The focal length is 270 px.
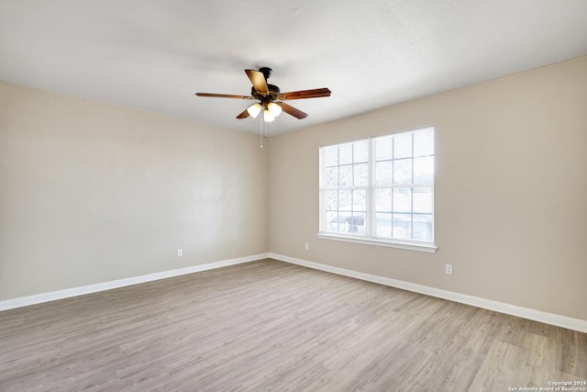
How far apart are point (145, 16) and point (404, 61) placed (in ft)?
7.61

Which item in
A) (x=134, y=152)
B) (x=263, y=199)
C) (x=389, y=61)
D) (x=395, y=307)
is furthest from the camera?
(x=263, y=199)

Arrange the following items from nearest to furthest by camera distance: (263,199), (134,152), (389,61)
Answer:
(389,61)
(134,152)
(263,199)

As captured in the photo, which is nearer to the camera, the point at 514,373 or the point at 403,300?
the point at 514,373

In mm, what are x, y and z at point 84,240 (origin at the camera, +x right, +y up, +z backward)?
(-2859, -616, -3676)

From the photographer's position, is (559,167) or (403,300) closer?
(559,167)

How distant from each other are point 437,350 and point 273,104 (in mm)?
2727

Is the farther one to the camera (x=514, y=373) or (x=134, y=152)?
(x=134, y=152)

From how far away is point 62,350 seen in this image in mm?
2281

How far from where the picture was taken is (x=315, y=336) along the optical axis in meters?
2.50

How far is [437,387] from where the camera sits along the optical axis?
1.82m

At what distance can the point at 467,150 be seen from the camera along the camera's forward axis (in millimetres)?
3264

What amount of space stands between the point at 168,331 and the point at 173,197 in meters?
2.47

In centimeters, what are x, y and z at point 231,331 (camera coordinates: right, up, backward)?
(-60, -131, -260)

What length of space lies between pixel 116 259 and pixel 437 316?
14.1 feet

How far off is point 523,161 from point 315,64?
8.08 ft

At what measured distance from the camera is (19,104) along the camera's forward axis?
10.7 ft

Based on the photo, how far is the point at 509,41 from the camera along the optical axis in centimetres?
234

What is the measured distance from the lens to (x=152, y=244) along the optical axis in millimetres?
4305

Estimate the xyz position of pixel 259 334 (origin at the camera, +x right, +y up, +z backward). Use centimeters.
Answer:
(-33, -131, -254)

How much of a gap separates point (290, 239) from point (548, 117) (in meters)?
4.17

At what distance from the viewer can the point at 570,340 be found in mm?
2402

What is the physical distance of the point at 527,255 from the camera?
2.86 m
